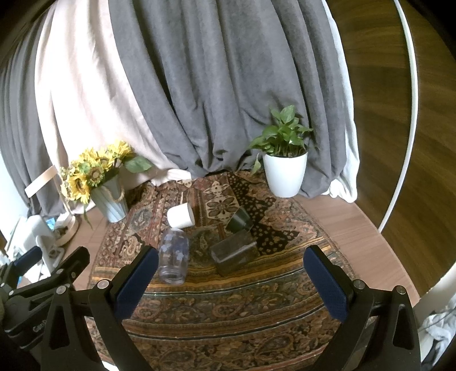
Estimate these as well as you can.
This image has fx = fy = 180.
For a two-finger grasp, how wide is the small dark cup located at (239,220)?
6.2 centimetres
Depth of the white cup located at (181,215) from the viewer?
45.9 centimetres
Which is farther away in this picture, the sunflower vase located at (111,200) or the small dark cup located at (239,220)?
the sunflower vase
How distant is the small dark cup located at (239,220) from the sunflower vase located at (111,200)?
43.2 centimetres
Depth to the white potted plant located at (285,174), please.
49.1 centimetres
